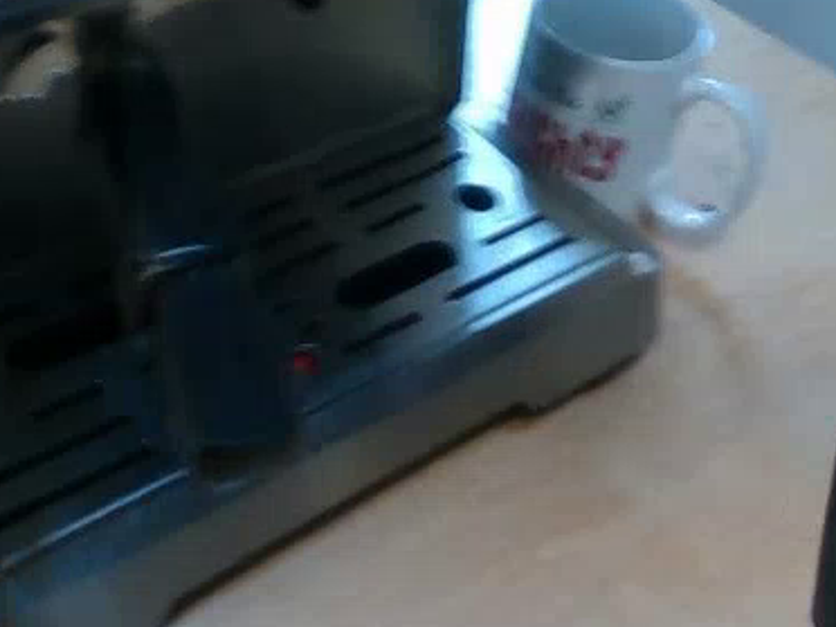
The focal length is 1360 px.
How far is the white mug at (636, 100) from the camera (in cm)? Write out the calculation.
True size: about 11.4 cm
Opposite edges: (524, 55), (766, 152)
Size in the image = sqrt((766 - 524)^2 + (152 - 55)^2) = 261 px
Distance from the camera = focal length * true size / size in the image = 1360 * 11.4 / 261 = 59.4 cm
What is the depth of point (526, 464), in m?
0.51
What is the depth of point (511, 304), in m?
0.50
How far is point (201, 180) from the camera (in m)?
0.30
